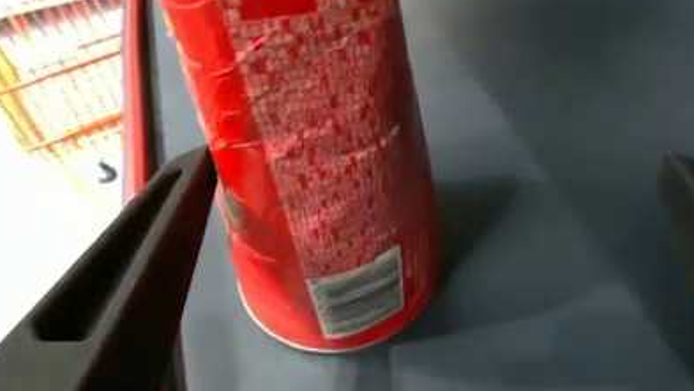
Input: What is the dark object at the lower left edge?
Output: It is a finger of the gripper.
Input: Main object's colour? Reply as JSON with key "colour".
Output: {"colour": "red"}
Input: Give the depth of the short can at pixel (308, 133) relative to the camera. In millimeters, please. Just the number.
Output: 128
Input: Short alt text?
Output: Wrinkled red can between gripper fingers
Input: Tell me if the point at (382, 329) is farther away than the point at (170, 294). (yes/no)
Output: yes
